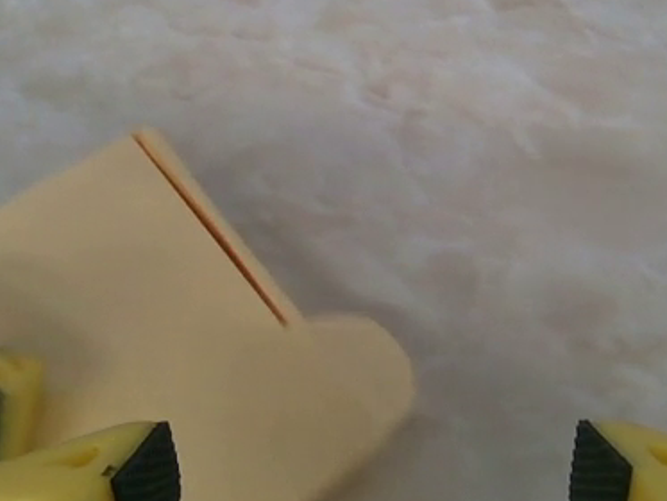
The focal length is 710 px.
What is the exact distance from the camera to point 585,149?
26.7 centimetres

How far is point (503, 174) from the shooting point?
0.872ft

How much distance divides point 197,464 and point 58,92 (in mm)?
212

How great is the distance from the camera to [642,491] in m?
0.073

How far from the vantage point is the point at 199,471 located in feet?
0.576

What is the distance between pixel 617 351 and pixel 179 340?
13.5cm

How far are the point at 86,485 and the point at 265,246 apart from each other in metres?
0.188

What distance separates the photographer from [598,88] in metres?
0.284

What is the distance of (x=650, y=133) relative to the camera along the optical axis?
0.268 metres

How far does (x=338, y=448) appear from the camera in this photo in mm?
175

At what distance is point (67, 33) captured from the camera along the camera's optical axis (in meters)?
0.345

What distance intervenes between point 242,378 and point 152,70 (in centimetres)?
18.9

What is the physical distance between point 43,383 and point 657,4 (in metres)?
0.293

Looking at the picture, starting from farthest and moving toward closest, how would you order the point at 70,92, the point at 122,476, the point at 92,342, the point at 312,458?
the point at 70,92, the point at 92,342, the point at 312,458, the point at 122,476

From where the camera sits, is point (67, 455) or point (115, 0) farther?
point (115, 0)

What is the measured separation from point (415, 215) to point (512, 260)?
0.129 feet

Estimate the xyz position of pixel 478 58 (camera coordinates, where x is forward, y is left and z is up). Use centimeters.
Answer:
(30.1, -6.4, 8.5)

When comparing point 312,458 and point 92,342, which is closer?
point 312,458

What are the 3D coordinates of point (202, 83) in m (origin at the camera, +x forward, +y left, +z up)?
(0.314, 0.058, 0.075)

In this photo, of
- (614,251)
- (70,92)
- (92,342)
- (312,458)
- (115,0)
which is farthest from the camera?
(115,0)

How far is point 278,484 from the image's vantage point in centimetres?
17.3

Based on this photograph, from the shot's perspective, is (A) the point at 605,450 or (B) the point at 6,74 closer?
(A) the point at 605,450

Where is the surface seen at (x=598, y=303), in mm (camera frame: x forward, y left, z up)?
(233, -89, -18)
